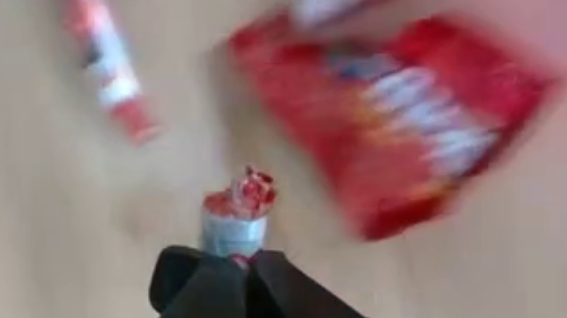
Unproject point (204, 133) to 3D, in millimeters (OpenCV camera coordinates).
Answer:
(-25, -8, 181)

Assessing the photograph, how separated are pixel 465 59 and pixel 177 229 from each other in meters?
0.097

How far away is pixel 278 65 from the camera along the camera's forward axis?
0.555 feet

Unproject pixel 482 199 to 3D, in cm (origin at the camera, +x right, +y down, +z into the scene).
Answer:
(6.0, 1.3, 18.9)

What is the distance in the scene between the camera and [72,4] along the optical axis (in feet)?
0.550

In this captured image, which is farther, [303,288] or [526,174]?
[526,174]

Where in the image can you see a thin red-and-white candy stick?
(240, 206)

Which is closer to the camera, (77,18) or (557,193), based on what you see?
(77,18)

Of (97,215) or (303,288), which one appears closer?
(303,288)

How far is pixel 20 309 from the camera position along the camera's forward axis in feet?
0.579

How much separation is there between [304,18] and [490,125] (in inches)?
2.38

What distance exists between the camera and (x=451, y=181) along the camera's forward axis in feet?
0.572

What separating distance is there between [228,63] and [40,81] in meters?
0.060

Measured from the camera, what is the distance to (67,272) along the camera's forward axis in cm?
17.8

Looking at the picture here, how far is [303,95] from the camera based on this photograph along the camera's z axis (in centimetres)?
17.0

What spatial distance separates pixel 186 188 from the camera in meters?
0.181

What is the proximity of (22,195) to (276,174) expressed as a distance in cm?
8.1

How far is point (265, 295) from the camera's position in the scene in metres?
0.089
